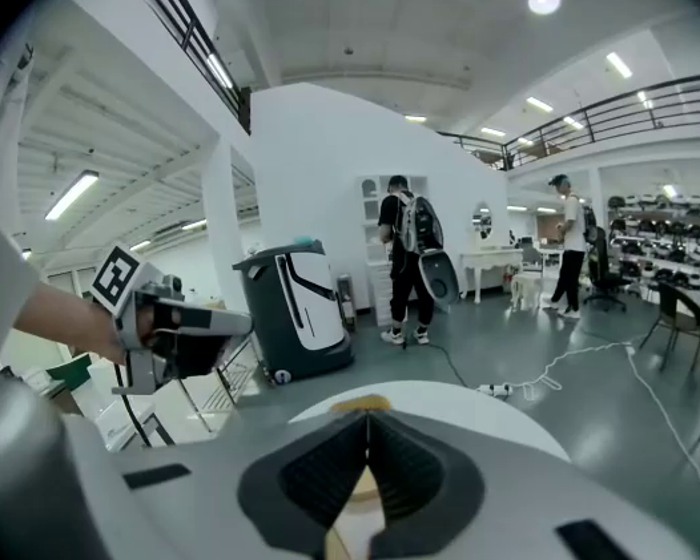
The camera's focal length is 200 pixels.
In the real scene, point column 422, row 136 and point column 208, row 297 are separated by 6.02 meters, point to point.
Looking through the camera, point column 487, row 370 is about 1.19 meters away.
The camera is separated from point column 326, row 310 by 1.52 meters.
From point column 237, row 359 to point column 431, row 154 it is 3.67 meters.
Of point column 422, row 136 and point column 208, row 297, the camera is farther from point column 208, row 297.
